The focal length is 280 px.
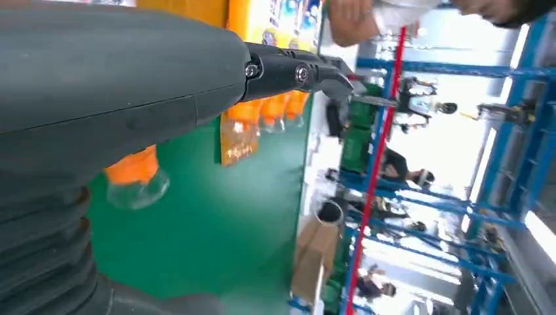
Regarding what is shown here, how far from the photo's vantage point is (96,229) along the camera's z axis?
30.2cm
